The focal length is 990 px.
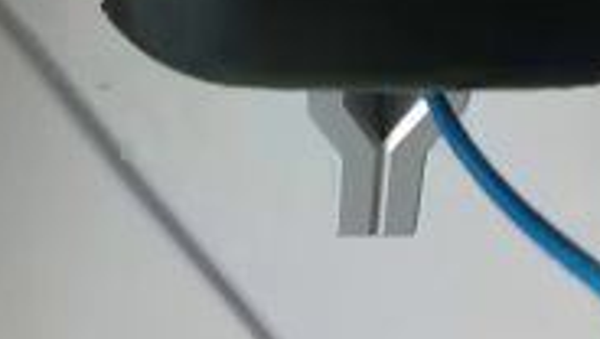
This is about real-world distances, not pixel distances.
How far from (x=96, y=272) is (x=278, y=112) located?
120 mm

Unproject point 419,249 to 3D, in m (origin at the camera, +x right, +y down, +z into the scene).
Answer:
(0.051, 0.034, 0.420)

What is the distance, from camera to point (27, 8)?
0.573 m

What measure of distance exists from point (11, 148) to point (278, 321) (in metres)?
0.197

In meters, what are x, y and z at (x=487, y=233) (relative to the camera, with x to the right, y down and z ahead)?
(0.077, 0.026, 0.409)

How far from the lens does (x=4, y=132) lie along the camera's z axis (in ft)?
1.801

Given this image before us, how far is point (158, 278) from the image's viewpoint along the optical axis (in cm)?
47.3

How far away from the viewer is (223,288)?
0.456 metres

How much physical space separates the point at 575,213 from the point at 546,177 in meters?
0.020

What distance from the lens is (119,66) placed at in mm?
530

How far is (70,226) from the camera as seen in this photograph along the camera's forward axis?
1.662ft

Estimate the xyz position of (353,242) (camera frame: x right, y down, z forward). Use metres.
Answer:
(0.024, 0.032, 0.435)

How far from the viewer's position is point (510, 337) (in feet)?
1.282

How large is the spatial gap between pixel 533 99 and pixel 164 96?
0.191 metres

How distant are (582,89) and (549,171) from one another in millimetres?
38

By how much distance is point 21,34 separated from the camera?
1.864 feet

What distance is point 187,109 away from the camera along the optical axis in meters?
0.500
